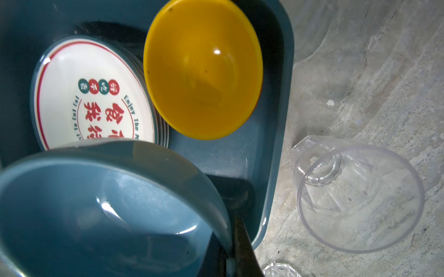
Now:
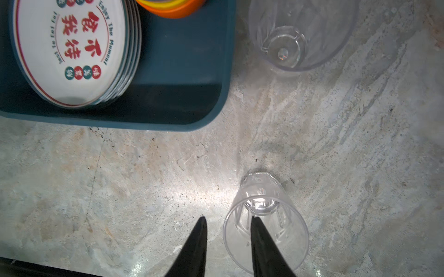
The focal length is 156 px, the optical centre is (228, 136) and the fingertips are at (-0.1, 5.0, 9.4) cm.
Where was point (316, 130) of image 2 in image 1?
[344, 234]
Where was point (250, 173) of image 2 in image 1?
[272, 262]
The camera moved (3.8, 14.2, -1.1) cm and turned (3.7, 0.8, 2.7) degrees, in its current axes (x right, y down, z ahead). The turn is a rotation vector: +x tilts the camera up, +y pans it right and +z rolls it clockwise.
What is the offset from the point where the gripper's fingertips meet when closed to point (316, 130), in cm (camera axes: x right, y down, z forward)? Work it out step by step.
In image 1: (344, 234)
Lens distortion: small
Without the rotation = (344, 234) rotated by (-3.7, -0.8, -2.7) degrees = (350, 242)
Disparity in y = 242 - 130 = 112 px
Pixels from centre = 242 - 136 = 106 px
Depth = (focal length * move down - pixels from centre * move ahead) / disparity = (156 * 14.2 - 106 * (-1.1)) / 112 = (2215.2 - (-116.6)) / 112 = 2331.8 / 112 = 20.8 cm
Right of the camera = (x - centre x) * depth / focal length = (316 - 228) * 20.8 / 156 = 11.7 cm
Down from the camera = (y - centre y) * depth / focal length = (130 - 136) * 20.8 / 156 = -0.8 cm
From the fingertips = (right, down, depth) - fingertips = (11.7, -0.8, 20.8) - (-0.1, 5.0, 9.4) = (11.8, -5.8, 11.4) cm
If I closed now, would that point be between the fingertips? no
